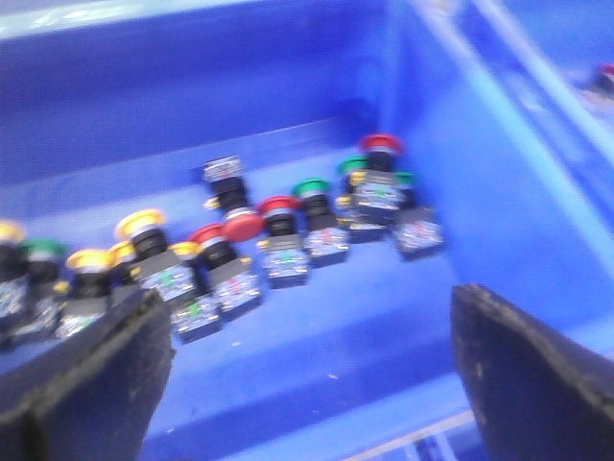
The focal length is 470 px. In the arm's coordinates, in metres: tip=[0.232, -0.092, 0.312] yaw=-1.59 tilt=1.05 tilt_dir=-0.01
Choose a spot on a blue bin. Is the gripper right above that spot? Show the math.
Blue bin: at (127, 93)
Spot straight below the gripper: (300, 459)
Error right in the picture ≈ -0.148 m
Error up in the picture ≈ 0.279 m
Picture right, in the arm's axes = (cos(yaw), sin(yaw)) = (cos(-1.59), sin(-1.59)) = (-0.019, -1.000)
Picture up, in the arm's axes = (-sin(yaw), cos(yaw)) = (1.000, -0.019)
Move = error right × picture right + error up × picture up = -0.148 × (-0.019, -1.000) + 0.279 × (1.000, -0.019) = (0.282, 0.143) m
New position = tip + move = (0.232, -0.092) + (0.282, 0.143) = (0.514, 0.051) m
Distance to move = √(0.282² + 0.143²) = 0.316 m
Lined up (within 0.02 m)? 0.316 ≥ 0.02, so no
